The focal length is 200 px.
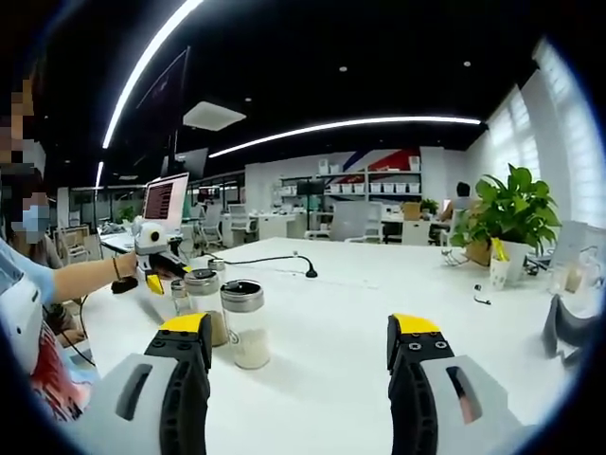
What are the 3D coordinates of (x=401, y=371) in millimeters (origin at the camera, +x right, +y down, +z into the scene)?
(43, 62, 62)

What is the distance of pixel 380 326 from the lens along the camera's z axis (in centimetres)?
32.1

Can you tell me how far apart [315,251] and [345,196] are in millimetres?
4561

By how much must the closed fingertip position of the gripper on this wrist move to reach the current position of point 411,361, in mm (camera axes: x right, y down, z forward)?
(35, 1, -67)

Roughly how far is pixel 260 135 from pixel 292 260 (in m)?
4.094

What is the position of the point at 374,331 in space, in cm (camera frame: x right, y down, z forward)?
(13.1, 18.6, 30.8)

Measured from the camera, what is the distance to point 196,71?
1628mm

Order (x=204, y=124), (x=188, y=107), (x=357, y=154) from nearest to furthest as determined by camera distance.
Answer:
(x=188, y=107), (x=204, y=124), (x=357, y=154)

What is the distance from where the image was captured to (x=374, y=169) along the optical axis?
4.880 metres

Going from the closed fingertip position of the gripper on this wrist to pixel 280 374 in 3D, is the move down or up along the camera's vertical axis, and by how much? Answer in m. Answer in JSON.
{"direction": "down", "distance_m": 0.143}

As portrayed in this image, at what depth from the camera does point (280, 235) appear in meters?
3.937

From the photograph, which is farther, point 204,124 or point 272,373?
point 204,124

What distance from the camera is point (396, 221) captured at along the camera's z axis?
103.26 inches

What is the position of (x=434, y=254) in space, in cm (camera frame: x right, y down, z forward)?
(62.1, 12.7, 78.1)

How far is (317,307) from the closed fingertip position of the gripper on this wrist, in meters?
0.315

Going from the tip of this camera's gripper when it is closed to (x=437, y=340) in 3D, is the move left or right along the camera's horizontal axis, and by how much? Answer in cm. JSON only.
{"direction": "right", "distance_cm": 5.5}

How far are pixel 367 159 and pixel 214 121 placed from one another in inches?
152.43

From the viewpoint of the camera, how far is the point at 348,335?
0.307m

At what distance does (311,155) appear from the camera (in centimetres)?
547.9

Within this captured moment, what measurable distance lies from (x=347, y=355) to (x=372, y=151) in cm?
546.3

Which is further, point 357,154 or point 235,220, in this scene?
point 357,154

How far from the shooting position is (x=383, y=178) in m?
4.739

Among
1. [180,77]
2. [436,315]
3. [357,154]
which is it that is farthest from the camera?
[357,154]

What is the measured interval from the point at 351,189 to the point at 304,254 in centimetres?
459.9

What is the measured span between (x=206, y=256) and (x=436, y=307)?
89.6 centimetres

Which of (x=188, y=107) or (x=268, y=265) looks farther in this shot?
(x=188, y=107)

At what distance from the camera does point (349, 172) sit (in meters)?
5.117
